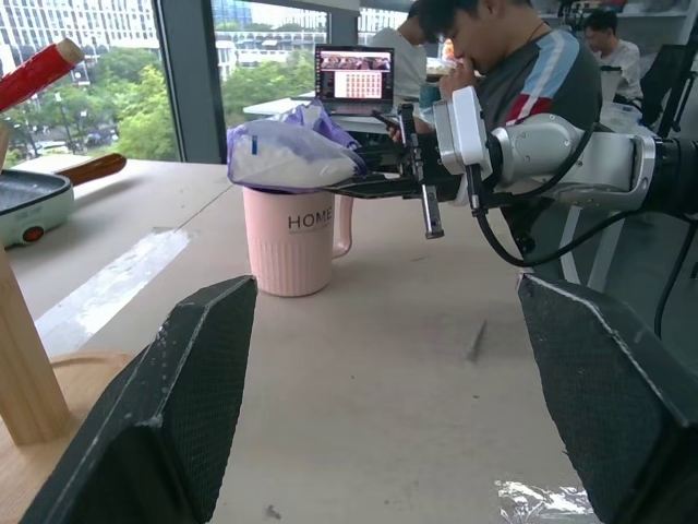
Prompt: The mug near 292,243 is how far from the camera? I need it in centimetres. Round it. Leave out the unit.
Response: 35

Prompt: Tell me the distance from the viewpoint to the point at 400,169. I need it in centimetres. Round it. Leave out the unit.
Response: 34

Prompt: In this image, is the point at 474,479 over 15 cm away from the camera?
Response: yes

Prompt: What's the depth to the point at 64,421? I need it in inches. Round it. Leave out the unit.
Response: 9

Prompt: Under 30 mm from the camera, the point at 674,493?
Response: no

